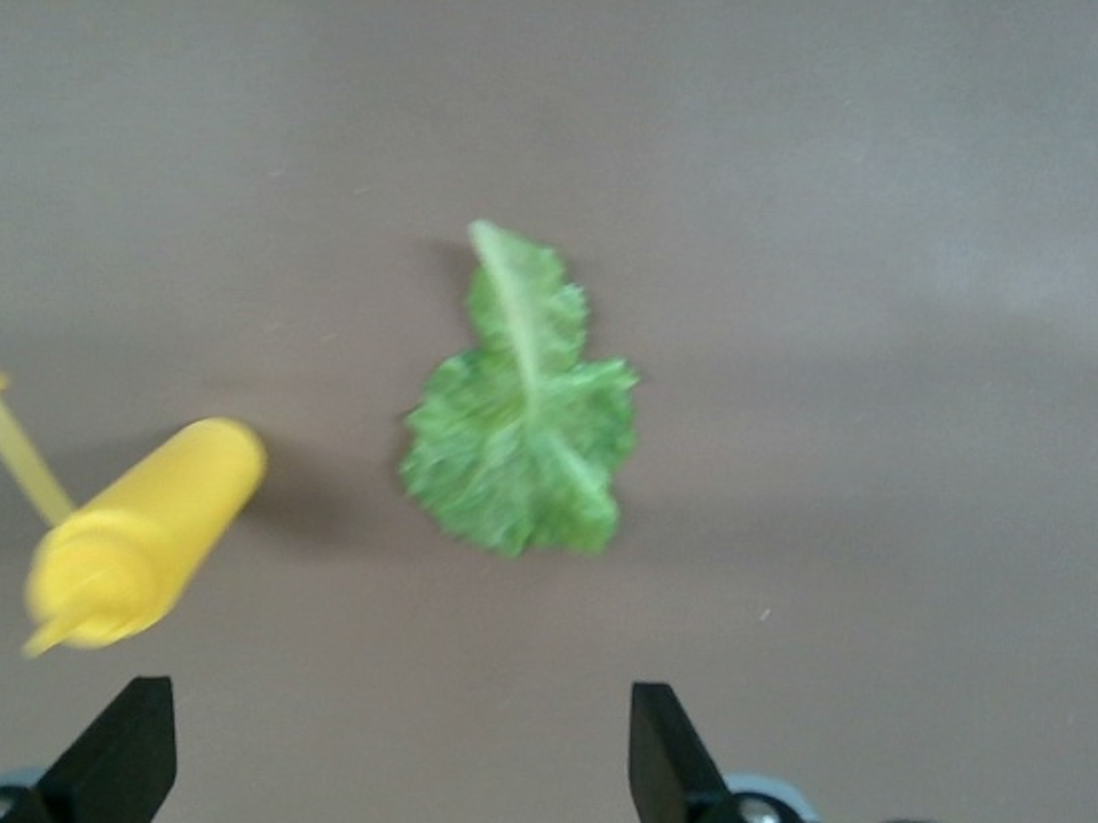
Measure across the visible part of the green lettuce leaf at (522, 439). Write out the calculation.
Actual span ≈ 13.9 cm
Edges: (486, 546), (574, 285)
Span in the image = √((574 - 486)² + (546 - 285)²) = 275 px
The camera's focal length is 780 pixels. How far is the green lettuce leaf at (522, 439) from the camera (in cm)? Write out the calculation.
Distance = focal length · actual span / span in the image = 780 · 13.9 / 275 = 39.4 cm
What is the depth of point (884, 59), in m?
0.357
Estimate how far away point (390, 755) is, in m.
0.443
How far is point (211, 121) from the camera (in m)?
0.362
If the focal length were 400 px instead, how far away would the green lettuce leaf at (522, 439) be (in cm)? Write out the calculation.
Distance = focal length · actual span / span in the image = 400 · 13.9 / 275 = 20.2 cm
